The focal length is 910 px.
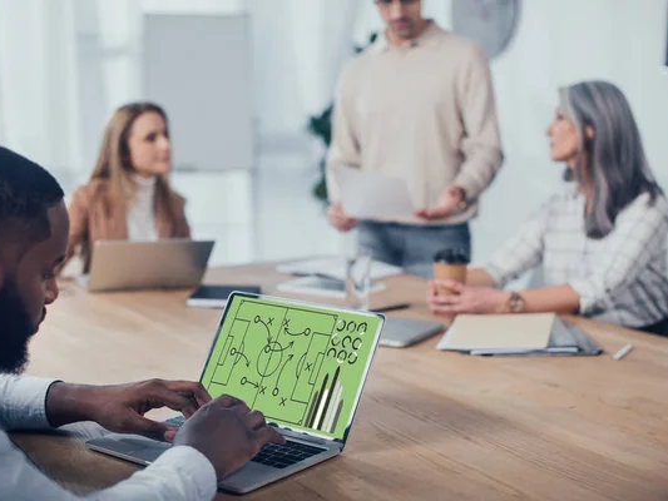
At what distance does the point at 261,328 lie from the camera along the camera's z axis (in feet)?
4.63

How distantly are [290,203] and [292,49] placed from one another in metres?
0.84

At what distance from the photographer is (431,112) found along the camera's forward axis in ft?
10.8

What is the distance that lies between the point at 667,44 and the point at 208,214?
96.3 inches

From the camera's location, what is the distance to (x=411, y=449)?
1.31m

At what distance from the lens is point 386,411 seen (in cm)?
148

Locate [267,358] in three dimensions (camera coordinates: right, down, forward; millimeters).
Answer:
(-100, 164, 1380)

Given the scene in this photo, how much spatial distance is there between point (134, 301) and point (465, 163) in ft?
4.62

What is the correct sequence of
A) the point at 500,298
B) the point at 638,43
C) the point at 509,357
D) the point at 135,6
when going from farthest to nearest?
the point at 135,6
the point at 638,43
the point at 500,298
the point at 509,357

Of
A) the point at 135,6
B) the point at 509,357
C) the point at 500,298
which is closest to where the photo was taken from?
the point at 509,357

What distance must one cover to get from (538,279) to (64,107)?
2453 mm

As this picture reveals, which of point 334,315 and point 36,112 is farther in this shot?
point 36,112

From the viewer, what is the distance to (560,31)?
4.05 metres

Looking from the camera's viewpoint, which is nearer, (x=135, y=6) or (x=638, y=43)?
(x=638, y=43)

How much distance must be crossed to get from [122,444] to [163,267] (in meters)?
1.17

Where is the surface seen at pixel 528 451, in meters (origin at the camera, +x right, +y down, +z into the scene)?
(0.28, 0.29, 1.30)

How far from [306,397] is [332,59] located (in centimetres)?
392

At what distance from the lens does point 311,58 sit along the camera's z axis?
4985 mm

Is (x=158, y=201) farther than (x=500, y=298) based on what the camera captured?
Yes

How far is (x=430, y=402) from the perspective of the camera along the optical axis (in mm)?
1525

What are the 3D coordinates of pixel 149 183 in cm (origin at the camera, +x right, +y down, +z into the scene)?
(-62, -23, 308)

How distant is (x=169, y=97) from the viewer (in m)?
4.38

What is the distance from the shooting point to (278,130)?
4999mm
